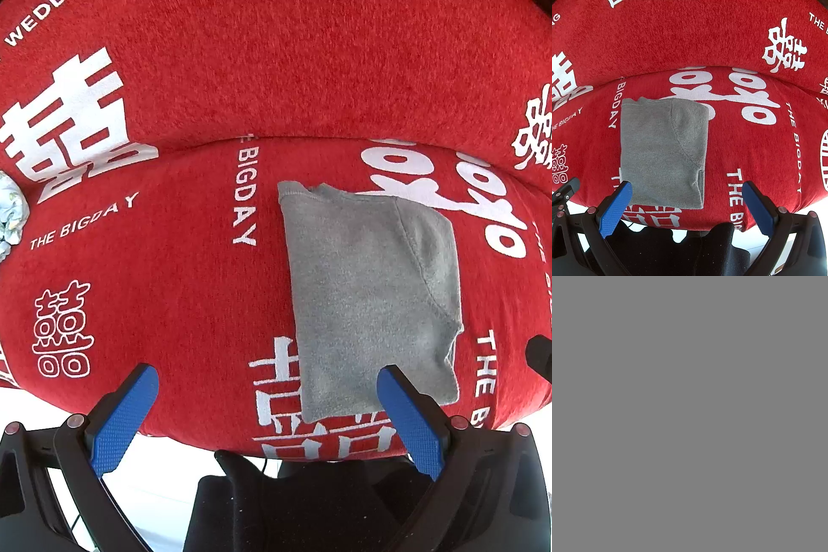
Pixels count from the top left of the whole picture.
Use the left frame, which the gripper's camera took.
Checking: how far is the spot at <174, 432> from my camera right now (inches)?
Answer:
about 13.2 inches
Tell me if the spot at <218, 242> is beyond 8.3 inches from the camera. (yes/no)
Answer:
yes
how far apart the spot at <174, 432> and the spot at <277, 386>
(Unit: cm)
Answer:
about 19.2 centimetres
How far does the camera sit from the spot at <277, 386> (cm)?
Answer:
about 31.3 centimetres
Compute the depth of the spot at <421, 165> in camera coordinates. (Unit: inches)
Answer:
about 15.2 inches
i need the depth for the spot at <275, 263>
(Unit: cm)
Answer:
about 34.8 centimetres
